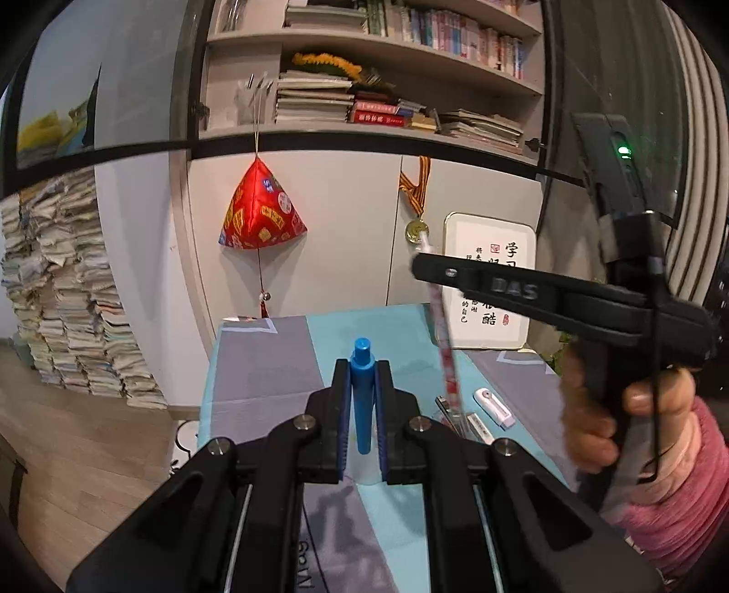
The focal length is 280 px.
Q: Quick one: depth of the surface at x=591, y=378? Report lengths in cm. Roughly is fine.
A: Approx. 10 centimeters
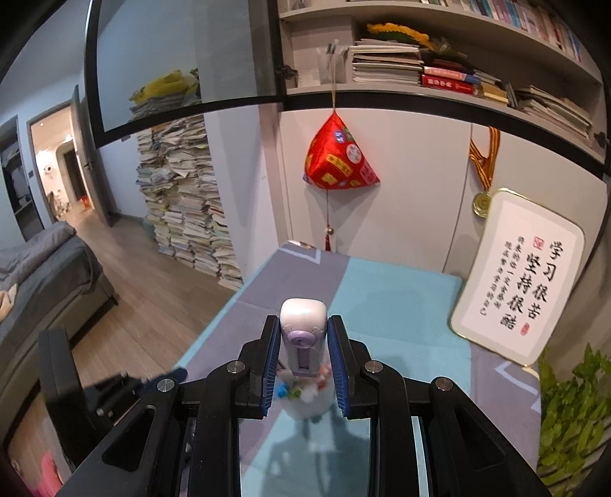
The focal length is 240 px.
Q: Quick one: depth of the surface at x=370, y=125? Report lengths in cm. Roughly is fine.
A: Approx. 50 centimeters
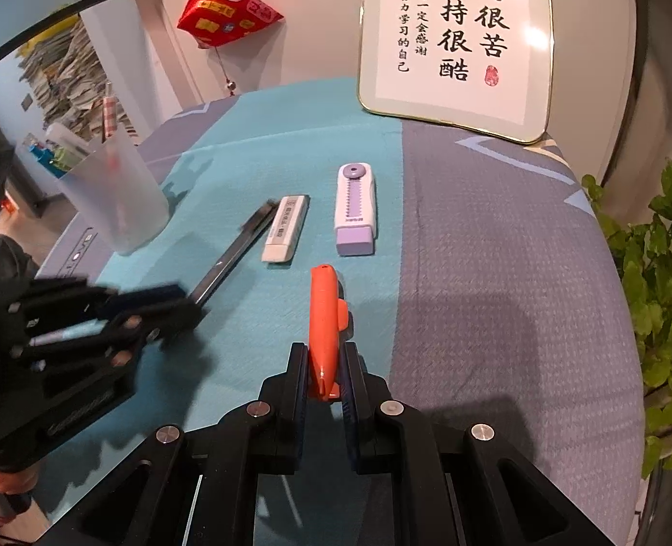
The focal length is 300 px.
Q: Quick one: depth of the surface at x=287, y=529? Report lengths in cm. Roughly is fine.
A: Approx. 9 centimeters
